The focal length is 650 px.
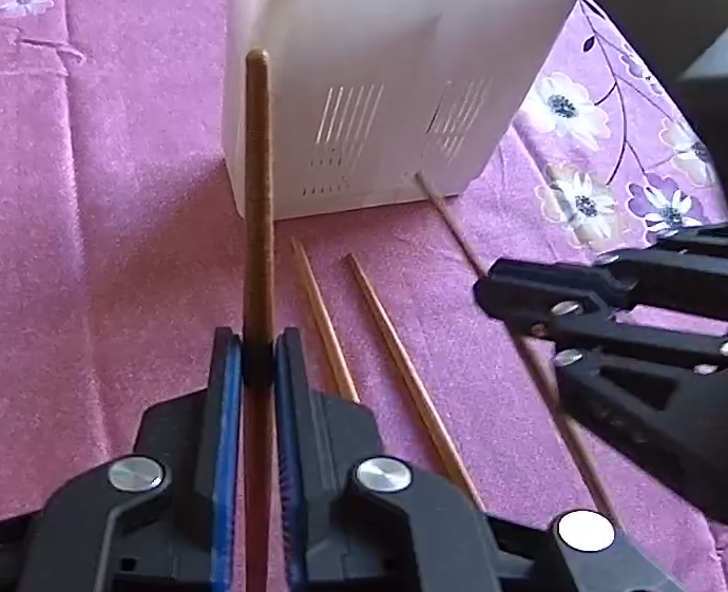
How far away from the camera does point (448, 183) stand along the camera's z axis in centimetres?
34.3

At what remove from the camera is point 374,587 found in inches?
2.96

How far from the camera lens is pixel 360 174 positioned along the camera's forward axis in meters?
0.309

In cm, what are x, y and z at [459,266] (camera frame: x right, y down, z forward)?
(5.0, -1.5, 33.9)

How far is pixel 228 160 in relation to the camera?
308mm

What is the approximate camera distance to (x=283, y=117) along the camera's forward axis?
0.251m

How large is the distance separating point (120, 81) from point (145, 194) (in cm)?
8.7

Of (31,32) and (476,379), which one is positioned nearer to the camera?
(476,379)

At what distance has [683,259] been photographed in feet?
0.692

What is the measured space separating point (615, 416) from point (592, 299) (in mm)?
60

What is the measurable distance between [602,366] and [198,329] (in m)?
0.180

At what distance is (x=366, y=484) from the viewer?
83 mm

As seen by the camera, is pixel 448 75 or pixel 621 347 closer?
pixel 621 347

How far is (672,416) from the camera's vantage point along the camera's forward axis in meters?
0.152

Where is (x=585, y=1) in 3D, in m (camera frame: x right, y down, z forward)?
(0.203, -0.246, 0.505)

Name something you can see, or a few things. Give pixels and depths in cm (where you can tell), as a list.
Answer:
- dark brown chopstick [254,172]
- pink flowered tablecloth [8,217]: 28.8 cm
- white slotted utensil holder [395,67]: 24.4 cm

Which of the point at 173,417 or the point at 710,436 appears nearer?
the point at 173,417

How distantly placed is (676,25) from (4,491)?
2.807 ft
